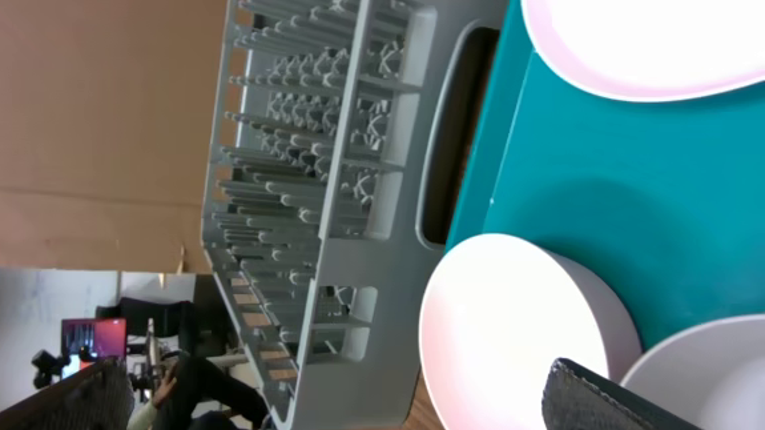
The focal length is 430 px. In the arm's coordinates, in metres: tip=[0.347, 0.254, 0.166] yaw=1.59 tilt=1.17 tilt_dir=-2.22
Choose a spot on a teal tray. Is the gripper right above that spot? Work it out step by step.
Teal tray: at (619, 181)
Going straight down, the gripper lands at: (652, 350)
Error right in the picture ~ -0.028 m
Error up in the picture ~ 0.077 m
Picture right, in the arm's axes = (cos(yaw), sin(yaw)) = (cos(1.59), sin(1.59)) = (-0.019, 1.000)
Picture up, in the arm's axes = (-sin(yaw), cos(yaw)) = (-1.000, -0.019)
Move = error right * picture right + error up * picture up = -0.028 * (-0.019, 1.000) + 0.077 * (-1.000, -0.019) = (-0.076, -0.029) m
New position = tip + move = (0.347, 0.254) + (-0.076, -0.029) = (0.271, 0.225) m
Length of the move = sqrt((-0.076)**2 + (-0.029)**2) = 0.081 m
Lined up (within 0.02 m)? 0.081 >= 0.02, so no
